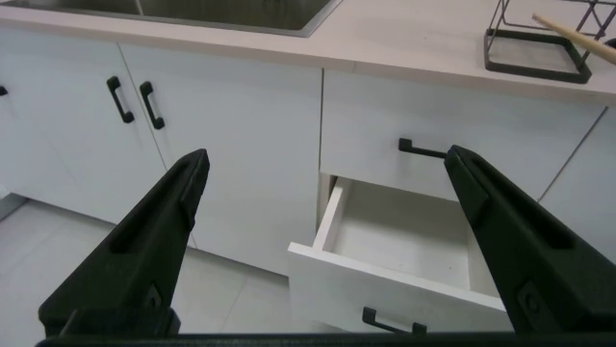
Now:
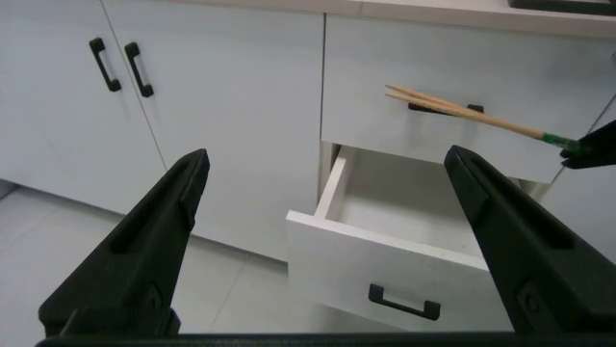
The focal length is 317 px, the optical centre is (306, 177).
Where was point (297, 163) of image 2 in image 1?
[298, 190]
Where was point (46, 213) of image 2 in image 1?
[57, 226]
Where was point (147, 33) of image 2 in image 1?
[160, 74]
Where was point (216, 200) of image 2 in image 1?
[221, 219]
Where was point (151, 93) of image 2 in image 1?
[162, 126]
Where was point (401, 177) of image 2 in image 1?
[395, 200]
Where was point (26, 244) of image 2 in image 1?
[39, 257]
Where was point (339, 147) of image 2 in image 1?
[336, 178]
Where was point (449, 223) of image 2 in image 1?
[439, 245]
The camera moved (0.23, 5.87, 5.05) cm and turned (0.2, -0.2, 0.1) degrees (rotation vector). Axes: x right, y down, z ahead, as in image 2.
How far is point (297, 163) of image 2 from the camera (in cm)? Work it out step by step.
Match in image 1: (298, 190)
Lens distortion: small
With the camera's turn undone = (298, 190) rotated by (-0.2, 0.2, -0.1) degrees = (299, 191)
Disparity in y = 191 - 163 = 28 px
Pixels from centre = 191 - 177 = 14 px
Depth = (focal length · move down - pixels from centre · move ahead) / disparity = (317 · 5.87 - 14 · 5.05) / 28 = (1860.79 - 70.7) / 28 = 1790.09 / 28 = 63.9 cm
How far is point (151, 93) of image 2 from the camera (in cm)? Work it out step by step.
Match in image 1: (162, 126)
Lens distortion: small
With the camera's turn undone = (162, 126) rotated by (-0.2, 0.2, -0.1) degrees = (163, 127)
Disparity in y = 127 - 93 = 34 px
Pixels from centre = 127 - 177 = -50 px
Depth = (focal length · move down - pixels from centre · move ahead) / disparity = (317 · 5.87 - (-50) · 5.05) / 34 = (1860.79 - (-252.5)) / 34 = 2113.29 / 34 = 62.2 cm
